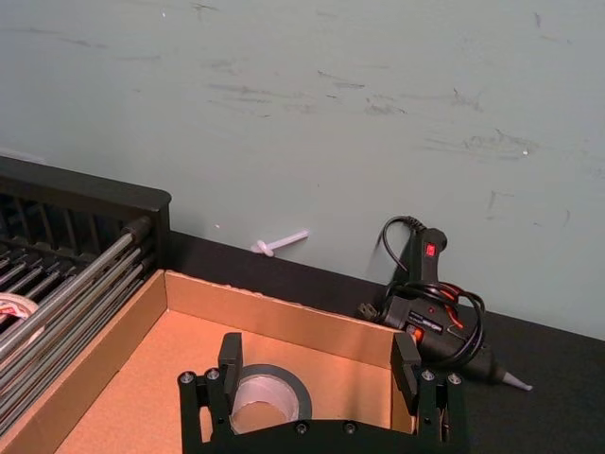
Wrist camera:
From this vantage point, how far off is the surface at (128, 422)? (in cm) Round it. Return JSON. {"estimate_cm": 23}
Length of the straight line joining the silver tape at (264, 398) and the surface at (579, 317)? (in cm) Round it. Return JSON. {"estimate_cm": 31}
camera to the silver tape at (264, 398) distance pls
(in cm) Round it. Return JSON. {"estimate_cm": 25}
